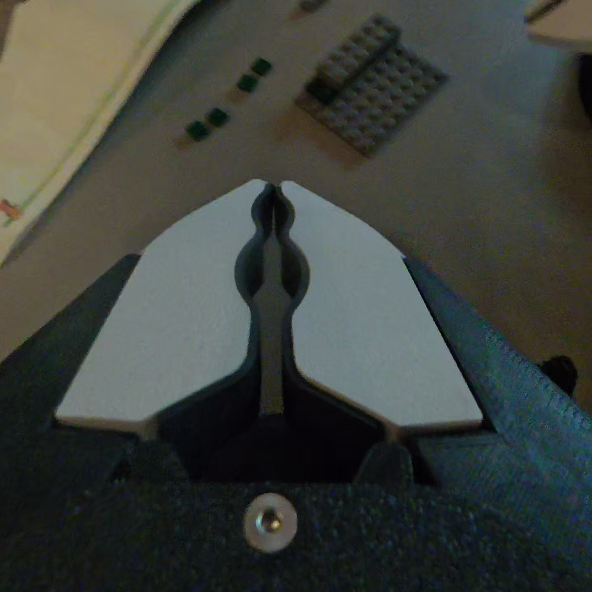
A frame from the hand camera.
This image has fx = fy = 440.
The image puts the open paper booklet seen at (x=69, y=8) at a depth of 201 mm.
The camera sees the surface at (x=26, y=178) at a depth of 197 mm.
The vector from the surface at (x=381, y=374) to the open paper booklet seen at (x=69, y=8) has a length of 243 mm.
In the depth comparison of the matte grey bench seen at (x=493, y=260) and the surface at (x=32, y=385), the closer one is the surface at (x=32, y=385).
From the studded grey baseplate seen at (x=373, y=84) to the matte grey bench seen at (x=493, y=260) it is 102 mm.
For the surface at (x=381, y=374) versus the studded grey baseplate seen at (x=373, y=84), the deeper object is the studded grey baseplate seen at (x=373, y=84).
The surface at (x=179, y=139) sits 205 mm from the camera.
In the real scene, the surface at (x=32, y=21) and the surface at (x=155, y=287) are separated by 212 mm, point to point.
